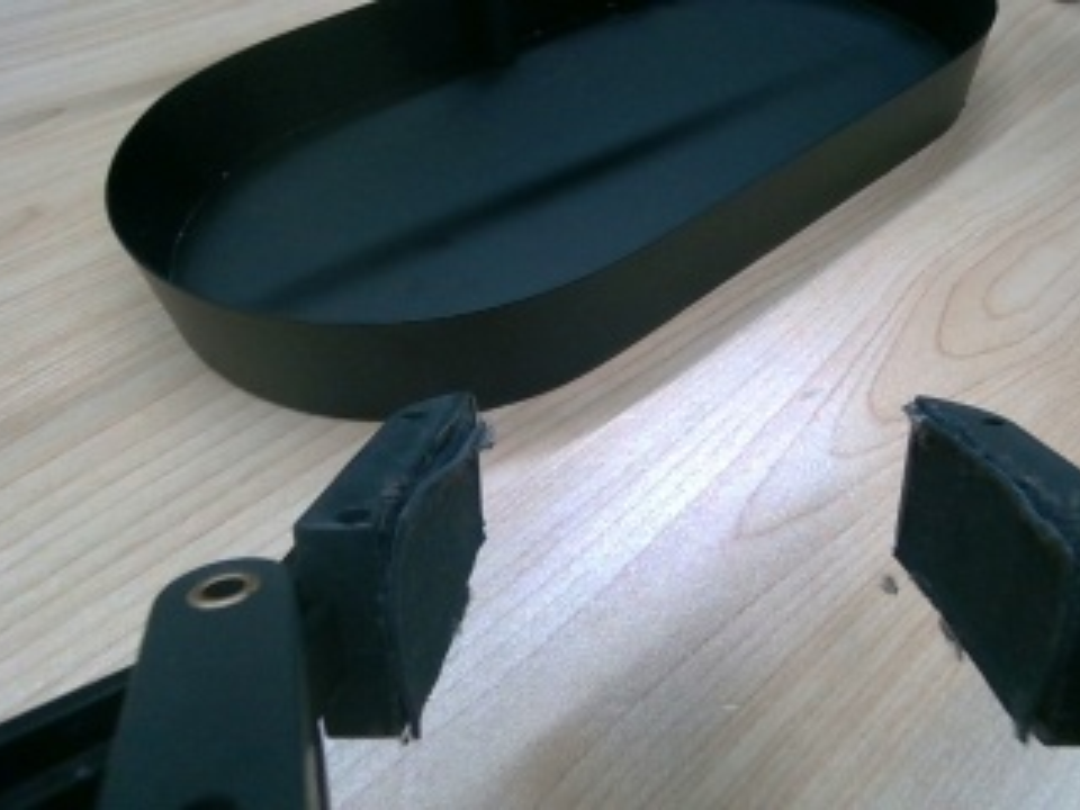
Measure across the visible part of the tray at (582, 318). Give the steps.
Actual size ~ 18.7 cm
Opposite edges: (109, 209), (828, 209)
Size in pixels = 828 - 109 = 719 px
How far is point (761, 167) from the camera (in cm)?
23.3
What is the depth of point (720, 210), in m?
0.176
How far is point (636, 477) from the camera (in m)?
0.159
